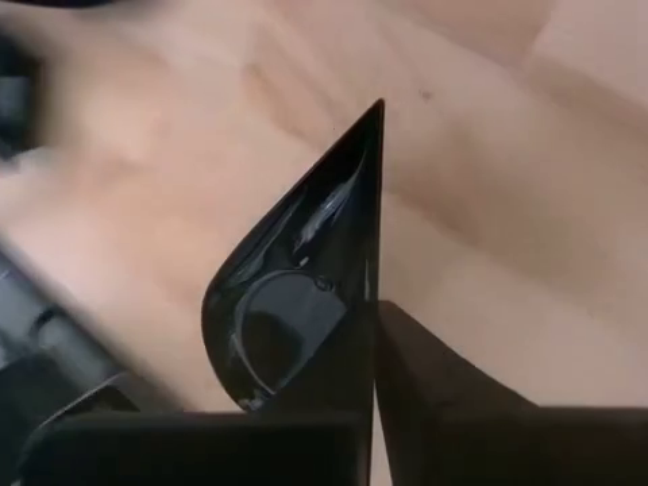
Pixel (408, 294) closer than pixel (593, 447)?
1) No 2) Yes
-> 1)
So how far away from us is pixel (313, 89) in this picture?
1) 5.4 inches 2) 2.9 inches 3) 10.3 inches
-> 1)
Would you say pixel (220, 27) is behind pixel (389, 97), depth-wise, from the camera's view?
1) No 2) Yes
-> 2)
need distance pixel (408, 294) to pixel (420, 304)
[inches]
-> 0.2 inches
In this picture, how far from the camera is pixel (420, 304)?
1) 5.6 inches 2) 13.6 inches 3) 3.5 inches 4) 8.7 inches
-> 1)
